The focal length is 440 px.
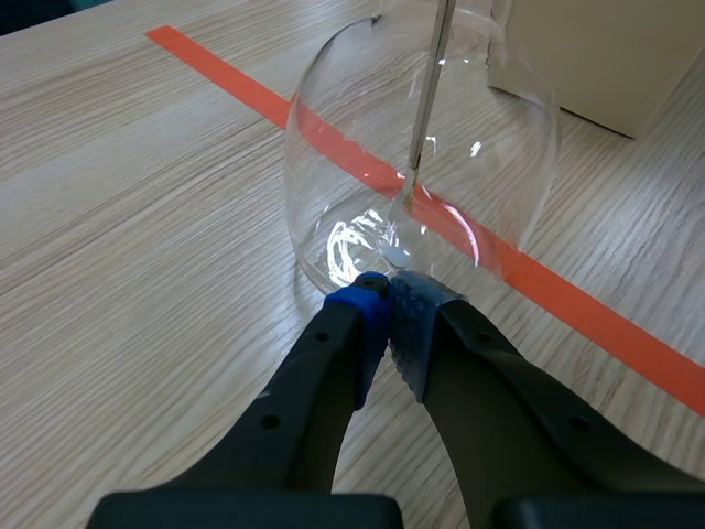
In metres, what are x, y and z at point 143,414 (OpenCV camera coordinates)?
(-0.074, 0.049, 0.149)

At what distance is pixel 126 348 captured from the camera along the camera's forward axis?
0.535 ft

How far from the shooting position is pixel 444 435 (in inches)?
4.84

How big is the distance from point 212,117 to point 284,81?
5.4 cm

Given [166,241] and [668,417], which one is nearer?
[668,417]

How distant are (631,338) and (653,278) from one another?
3.6 centimetres

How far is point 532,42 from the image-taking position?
244mm

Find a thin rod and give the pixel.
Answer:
(431, 99)

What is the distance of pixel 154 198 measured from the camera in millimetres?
207

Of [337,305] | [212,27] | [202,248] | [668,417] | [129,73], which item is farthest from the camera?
[212,27]

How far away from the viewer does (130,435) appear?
145 mm

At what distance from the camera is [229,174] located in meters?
0.22

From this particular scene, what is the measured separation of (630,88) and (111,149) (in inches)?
10.93

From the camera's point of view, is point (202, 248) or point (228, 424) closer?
point (228, 424)

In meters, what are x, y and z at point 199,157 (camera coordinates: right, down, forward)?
(-0.081, -0.061, 0.225)

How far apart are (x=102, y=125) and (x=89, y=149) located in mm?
20

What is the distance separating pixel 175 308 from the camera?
173 millimetres

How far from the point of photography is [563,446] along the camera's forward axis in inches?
2.89
